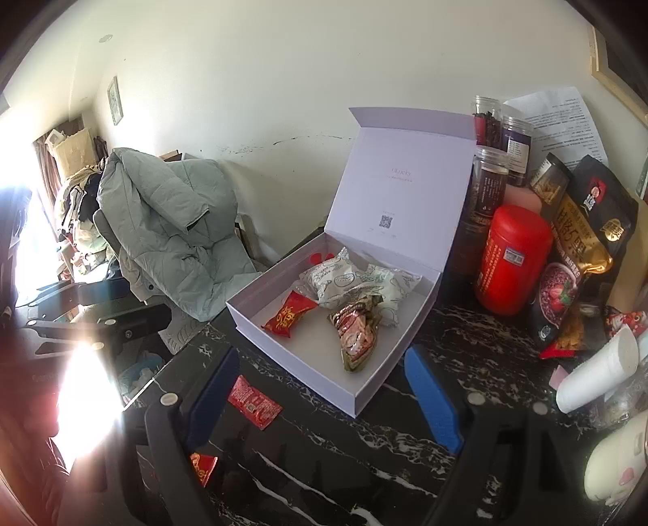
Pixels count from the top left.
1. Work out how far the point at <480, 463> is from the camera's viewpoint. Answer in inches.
1.7
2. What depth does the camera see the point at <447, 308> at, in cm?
35.5
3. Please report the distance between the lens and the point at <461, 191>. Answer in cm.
31.3
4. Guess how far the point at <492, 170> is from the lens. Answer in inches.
10.6
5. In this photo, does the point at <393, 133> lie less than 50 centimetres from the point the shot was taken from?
Yes
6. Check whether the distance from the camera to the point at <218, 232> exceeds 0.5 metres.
Yes
